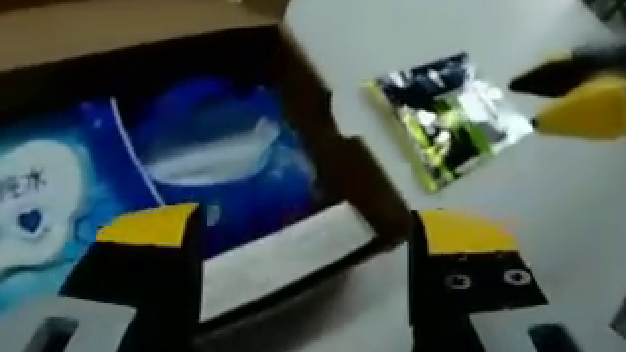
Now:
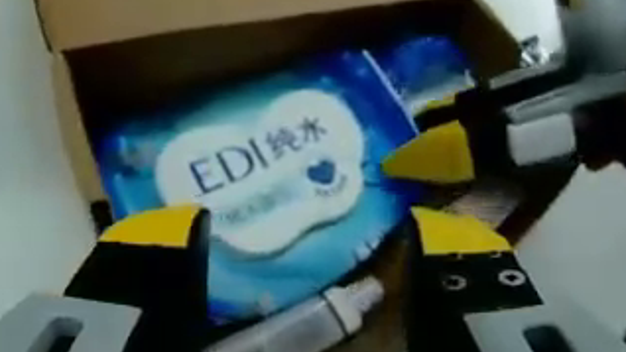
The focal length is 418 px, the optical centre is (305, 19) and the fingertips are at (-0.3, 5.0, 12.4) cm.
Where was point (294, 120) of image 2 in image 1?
[23, 169]
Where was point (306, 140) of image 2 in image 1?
[27, 188]
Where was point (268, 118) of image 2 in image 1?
[5, 165]
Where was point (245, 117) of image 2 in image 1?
out of view
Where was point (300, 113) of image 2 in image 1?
[30, 162]
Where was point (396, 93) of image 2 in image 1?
[131, 145]
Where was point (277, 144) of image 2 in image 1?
[2, 189]
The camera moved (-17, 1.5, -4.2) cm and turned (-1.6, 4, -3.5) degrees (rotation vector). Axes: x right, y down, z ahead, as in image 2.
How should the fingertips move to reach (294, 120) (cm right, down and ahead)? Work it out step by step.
Match in image 1: (23, 169)
Lens distortion: too large to triangulate
Depth by eye ≈ 21.6 cm
Right of the camera ≈ -0.6 cm
Down from the camera ≈ 5.4 cm
From the fingertips = (right, down, depth) - fingertips = (-0.6, 5.4, 21.6) - (-0.3, 5.0, 12.4) = (-0.3, 0.4, 9.2) cm
Is that point where the fingertips would close? no
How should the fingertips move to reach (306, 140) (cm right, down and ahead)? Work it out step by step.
Match in image 1: (27, 188)
Lens distortion: too large to triangulate
Depth by eye ≈ 21.0 cm
Right of the camera ≈ 0.0 cm
Down from the camera ≈ 6.3 cm
From the fingertips = (right, down, depth) - fingertips = (0.0, 6.3, 21.0) - (-0.3, 5.0, 12.4) = (0.3, 1.3, 8.6) cm
Is that point where the fingertips would close? no
